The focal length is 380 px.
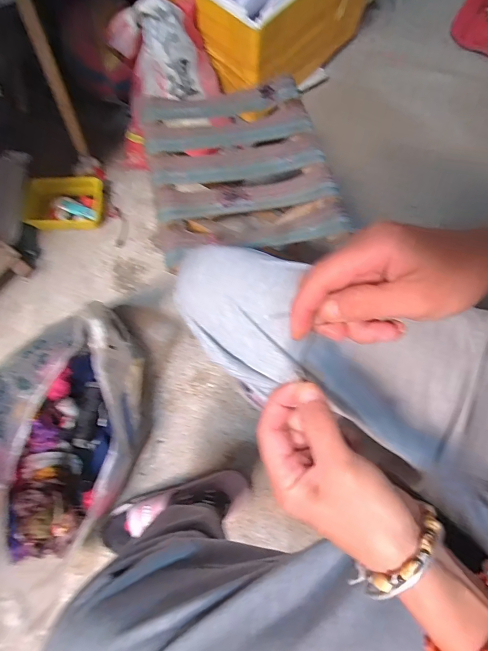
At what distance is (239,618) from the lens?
0.27 m

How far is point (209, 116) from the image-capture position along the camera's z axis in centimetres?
61.3

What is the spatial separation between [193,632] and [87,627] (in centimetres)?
6.9

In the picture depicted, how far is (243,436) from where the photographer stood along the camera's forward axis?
72.1 cm

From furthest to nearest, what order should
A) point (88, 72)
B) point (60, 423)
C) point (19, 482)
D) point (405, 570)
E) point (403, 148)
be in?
1. point (403, 148)
2. point (88, 72)
3. point (60, 423)
4. point (19, 482)
5. point (405, 570)

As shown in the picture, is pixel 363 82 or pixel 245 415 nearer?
pixel 245 415

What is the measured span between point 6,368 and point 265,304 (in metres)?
0.51

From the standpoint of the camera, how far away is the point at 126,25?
734 millimetres

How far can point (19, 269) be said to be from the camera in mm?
801

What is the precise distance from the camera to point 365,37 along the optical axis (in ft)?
3.54

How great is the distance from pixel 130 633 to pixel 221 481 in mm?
427

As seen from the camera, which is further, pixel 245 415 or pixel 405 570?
pixel 245 415

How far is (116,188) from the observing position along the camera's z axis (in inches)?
35.67

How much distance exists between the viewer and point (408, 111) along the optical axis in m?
1.00

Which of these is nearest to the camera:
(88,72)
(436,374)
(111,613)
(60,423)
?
(111,613)

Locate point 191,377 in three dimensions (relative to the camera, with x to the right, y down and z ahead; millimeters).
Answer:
(-103, 103, 759)

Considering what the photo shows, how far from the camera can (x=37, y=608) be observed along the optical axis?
0.53m

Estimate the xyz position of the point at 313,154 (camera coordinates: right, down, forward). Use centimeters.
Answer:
(10.2, -25.3, 56.9)

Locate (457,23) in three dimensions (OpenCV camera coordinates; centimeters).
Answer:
(62.3, -88.0, 112.2)

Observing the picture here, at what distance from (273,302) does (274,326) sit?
24mm

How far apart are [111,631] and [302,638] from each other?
0.13m

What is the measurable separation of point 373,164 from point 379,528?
36.09 inches

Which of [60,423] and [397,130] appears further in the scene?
[397,130]
